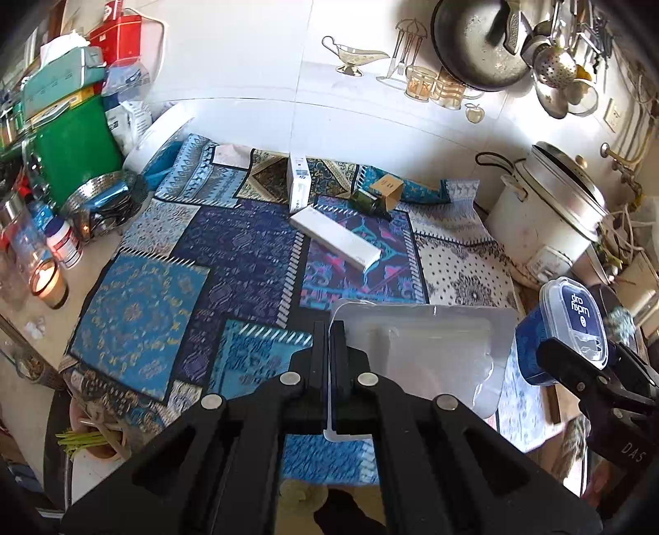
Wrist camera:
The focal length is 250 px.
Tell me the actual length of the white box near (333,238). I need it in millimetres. about 159 mm
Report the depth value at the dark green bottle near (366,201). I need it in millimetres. about 467 mm
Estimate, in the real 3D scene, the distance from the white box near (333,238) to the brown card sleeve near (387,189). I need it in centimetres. about 15.8 cm
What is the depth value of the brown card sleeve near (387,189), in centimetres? about 46.3 cm
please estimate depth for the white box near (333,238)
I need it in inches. about 15.9 in
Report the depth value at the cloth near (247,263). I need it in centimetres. about 35.9 cm
